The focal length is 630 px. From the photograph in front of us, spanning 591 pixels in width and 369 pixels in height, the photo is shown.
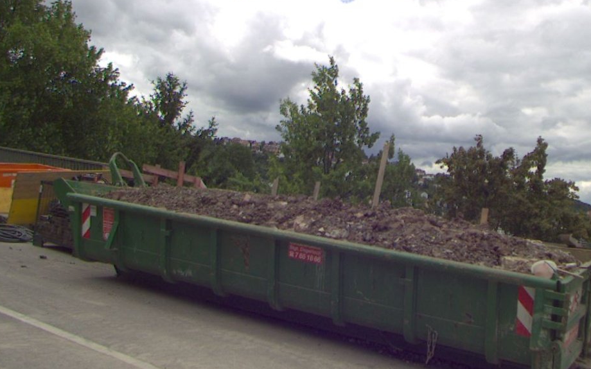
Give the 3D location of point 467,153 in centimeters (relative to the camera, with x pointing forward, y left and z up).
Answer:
(1751, -487, 85)

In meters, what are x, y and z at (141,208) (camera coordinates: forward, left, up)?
(7.30, 1.71, -0.26)

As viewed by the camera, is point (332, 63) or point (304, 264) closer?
point (304, 264)

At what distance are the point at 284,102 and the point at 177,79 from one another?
15917 millimetres

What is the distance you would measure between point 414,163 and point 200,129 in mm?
19530

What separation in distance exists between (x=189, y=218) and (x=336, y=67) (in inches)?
588

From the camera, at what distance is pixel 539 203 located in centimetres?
1574

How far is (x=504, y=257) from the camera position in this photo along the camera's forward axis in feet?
18.1

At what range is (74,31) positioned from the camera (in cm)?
2291

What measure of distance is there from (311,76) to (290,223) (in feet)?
48.2

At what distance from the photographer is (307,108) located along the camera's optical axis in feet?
70.8

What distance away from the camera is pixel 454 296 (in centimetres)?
529

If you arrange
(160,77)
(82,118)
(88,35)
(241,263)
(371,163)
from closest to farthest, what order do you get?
1. (241,263)
2. (371,163)
3. (82,118)
4. (88,35)
5. (160,77)

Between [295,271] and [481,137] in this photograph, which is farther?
[481,137]

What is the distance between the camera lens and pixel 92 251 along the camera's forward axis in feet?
26.1

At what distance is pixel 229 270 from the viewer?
6689 millimetres

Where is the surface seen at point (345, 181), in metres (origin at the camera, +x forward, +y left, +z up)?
(21.33, -1.73, 0.10)

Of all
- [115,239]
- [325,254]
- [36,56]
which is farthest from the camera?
[36,56]

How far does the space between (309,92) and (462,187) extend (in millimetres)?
6607

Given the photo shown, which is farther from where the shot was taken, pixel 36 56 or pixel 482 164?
pixel 36 56

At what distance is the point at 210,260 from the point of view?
6.85 meters

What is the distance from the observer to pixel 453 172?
59.3ft

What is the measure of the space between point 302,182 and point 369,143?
10.4 feet
